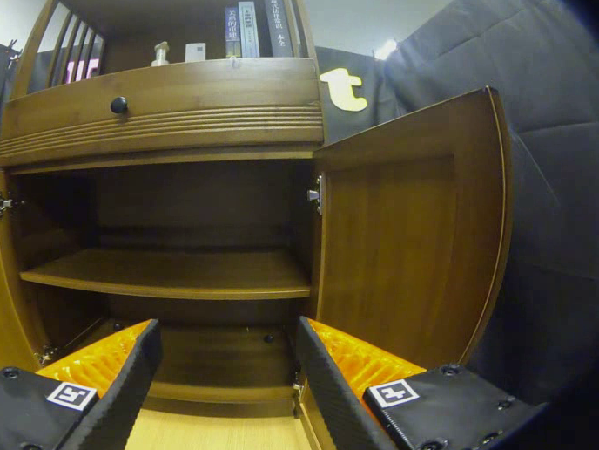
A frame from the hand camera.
What's the range from the camera to the wooden shoe cabinet at <160, 113>?
A) 6.0 inches
B) 56.8 inches
C) 12.7 inches
D) 26.9 inches
Answer: C
Estimate the camera's range to the surface at <264, 153>.
A) 14.5 inches
B) 4.3 inches
C) 9.7 inches
D) 6.4 inches
Answer: A
What distance is the small bottle at <160, 52> from the camera at?
A) 32.5 inches
B) 11.7 inches
C) 19.5 inches
Answer: C
Give me the range from the camera to the surface at <326, 265>.
A) 14.4 inches
B) 23.3 inches
C) 8.9 inches
D) 5.5 inches
Answer: A
which of the surface at <167, 376> and the round knob at <118, 105> does the camera see from farther away
A) the surface at <167, 376>
B) the round knob at <118, 105>
Answer: A
At what distance from the camera does the surface at <400, 364> appear?
A) 1.0 inches
B) 2.0 inches
C) 4.0 inches
Answer: C
